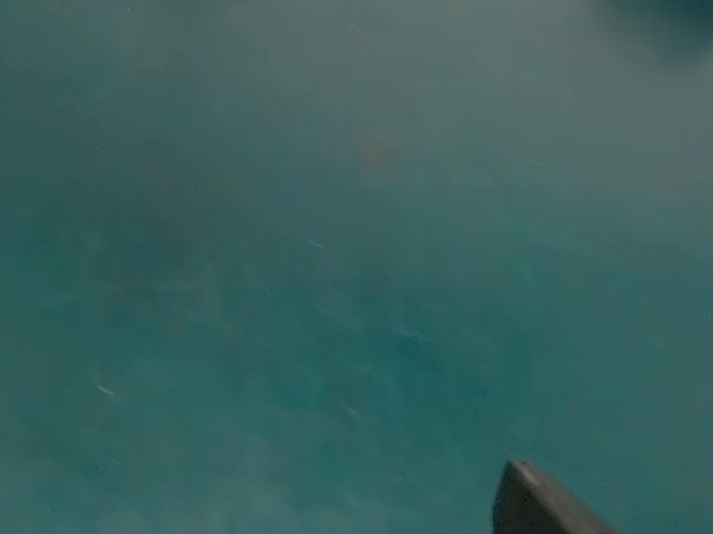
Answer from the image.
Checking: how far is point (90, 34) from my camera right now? 31.0 centimetres.
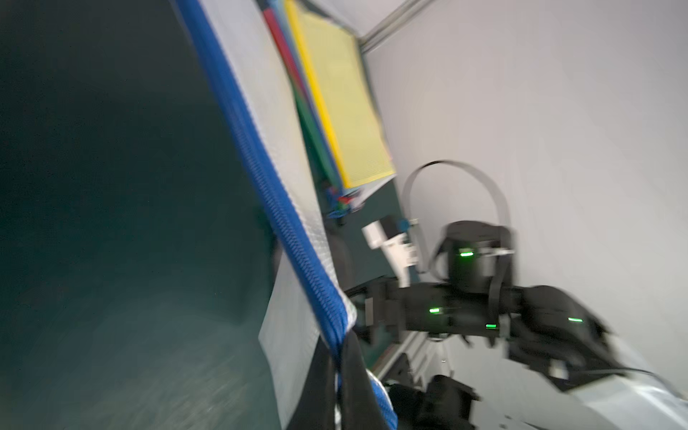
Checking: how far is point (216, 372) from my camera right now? 26.3 centimetres.
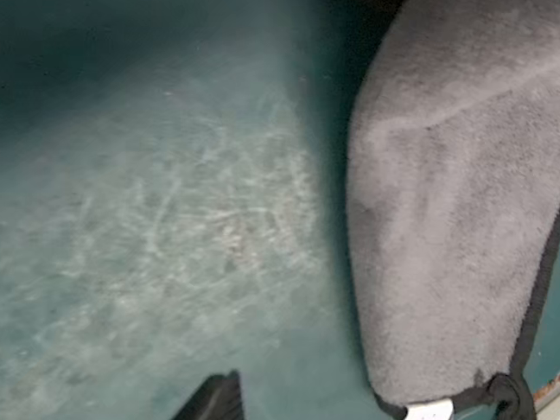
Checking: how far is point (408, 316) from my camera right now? 20.1 centimetres.
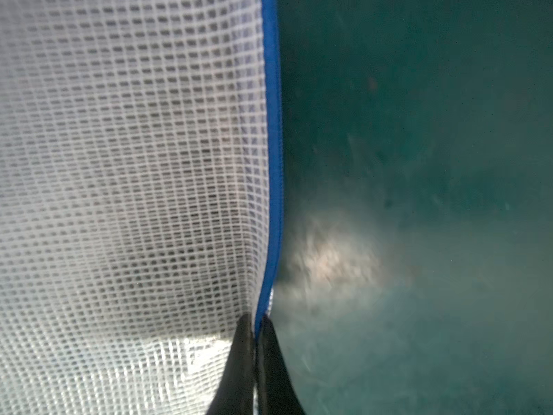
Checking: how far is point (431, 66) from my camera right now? 7.3 centimetres.
